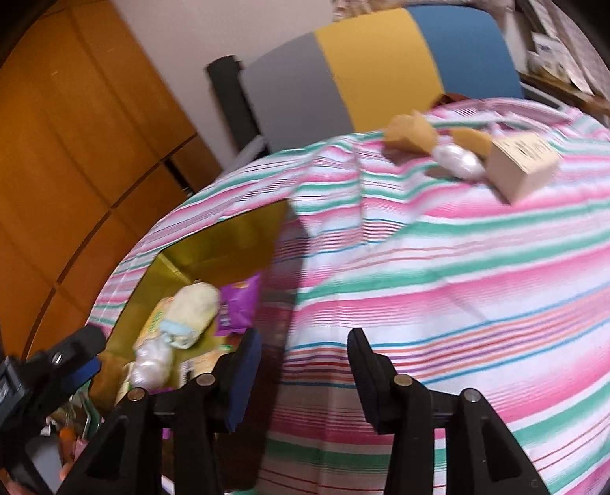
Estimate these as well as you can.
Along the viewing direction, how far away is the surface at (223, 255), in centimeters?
34.2 centimeters
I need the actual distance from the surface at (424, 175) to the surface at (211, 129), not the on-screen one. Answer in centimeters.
137.1 centimeters
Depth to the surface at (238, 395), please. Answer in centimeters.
7.1 centimeters
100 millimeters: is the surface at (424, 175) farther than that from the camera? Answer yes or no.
yes
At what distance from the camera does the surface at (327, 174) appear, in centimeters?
35.8 centimeters
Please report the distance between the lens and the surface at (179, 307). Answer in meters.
0.226 meters
